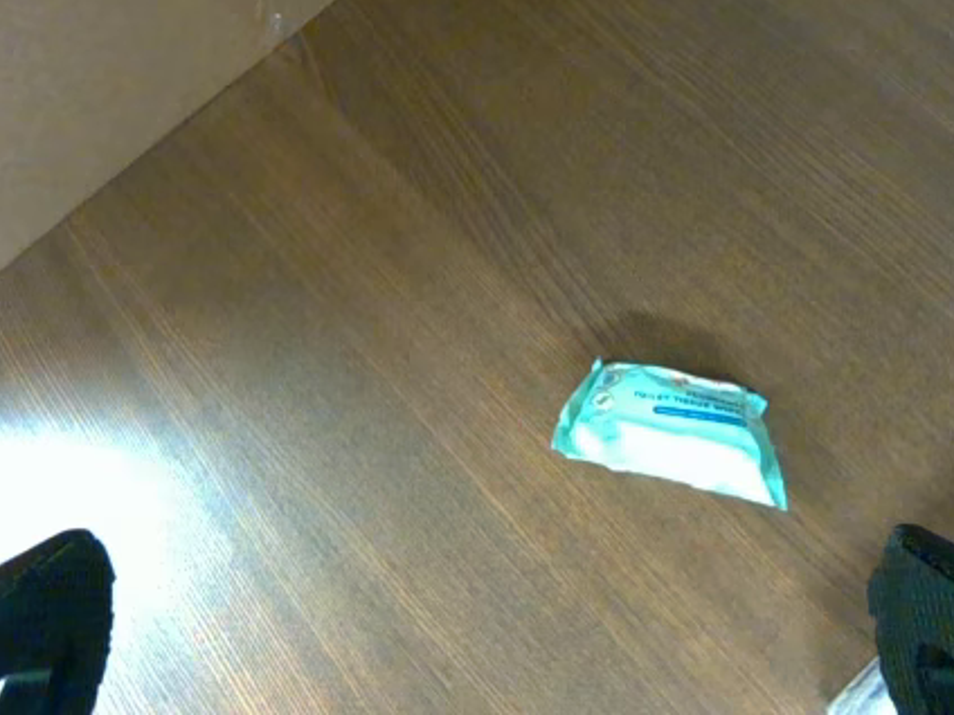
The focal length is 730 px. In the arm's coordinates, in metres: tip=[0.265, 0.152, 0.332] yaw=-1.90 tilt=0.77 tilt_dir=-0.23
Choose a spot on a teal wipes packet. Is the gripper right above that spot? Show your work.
Teal wipes packet: at (664, 423)
Going straight down, the gripper lands at: (570, 553)
Offset right in the image: about 0.052 m
Offset up in the image: about 0.066 m
Image right, in the arm's axes = (cos(yaw), sin(yaw)) = (cos(-1.90), sin(-1.90)) = (-0.323, -0.946)
Image up, in the arm's axes = (-sin(yaw), cos(yaw)) = (0.946, -0.323)
Move = offset right * image right + offset up * image up = 0.052 * (-0.323, -0.946) + 0.066 * (0.946, -0.323) = (0.046, -0.071) m
Goal = tip + move = (0.265, 0.152) + (0.046, -0.071) = (0.311, 0.081) m
Length of the move = sqrt(0.046^2 + (-0.071)^2) = 0.085 m
Lined up (within 0.02 m)? 0.085 >= 0.02, so no
